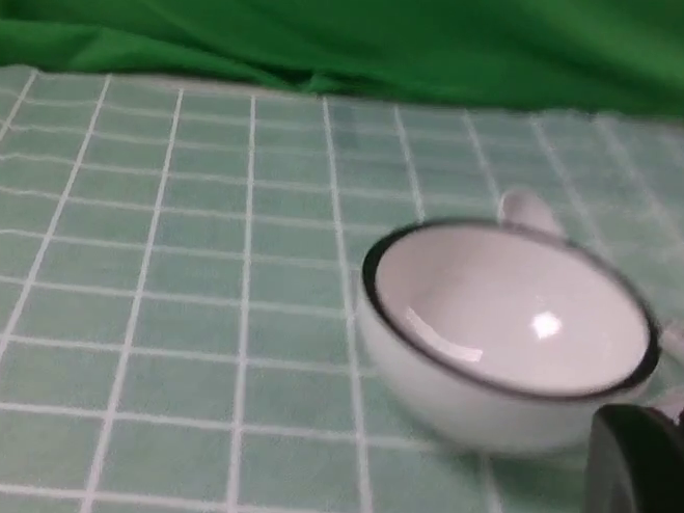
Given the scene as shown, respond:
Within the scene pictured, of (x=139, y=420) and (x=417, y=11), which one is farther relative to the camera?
(x=417, y=11)

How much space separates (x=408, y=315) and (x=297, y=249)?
0.110 meters

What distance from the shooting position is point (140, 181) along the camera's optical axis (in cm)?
49.9

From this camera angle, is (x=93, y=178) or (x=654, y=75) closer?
(x=93, y=178)

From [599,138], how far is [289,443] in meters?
0.388

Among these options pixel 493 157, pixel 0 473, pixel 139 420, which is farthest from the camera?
pixel 493 157

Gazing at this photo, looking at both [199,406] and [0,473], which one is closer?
[0,473]

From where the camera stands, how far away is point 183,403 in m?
0.356

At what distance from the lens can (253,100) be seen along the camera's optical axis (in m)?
0.617

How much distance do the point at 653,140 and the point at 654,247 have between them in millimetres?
161

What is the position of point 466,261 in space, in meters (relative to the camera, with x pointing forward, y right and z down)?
(0.399, 0.053, 0.002)

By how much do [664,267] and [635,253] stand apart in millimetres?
17

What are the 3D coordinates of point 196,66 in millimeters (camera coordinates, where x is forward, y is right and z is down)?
(625, -98, -128)

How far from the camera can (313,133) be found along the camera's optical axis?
0.586 m

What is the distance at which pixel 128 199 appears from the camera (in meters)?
0.480

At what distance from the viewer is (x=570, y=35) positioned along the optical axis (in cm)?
64.4

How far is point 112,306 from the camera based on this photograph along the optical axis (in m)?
0.400

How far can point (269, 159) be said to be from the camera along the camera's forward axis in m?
0.546

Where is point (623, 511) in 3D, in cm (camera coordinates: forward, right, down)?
(10.3, 3.0, 2.7)

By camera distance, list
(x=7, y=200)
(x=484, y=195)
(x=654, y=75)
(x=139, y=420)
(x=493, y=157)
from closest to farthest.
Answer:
(x=139, y=420) → (x=7, y=200) → (x=484, y=195) → (x=493, y=157) → (x=654, y=75)

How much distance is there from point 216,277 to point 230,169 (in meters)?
0.110

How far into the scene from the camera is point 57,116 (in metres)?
0.551

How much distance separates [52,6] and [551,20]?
334 millimetres
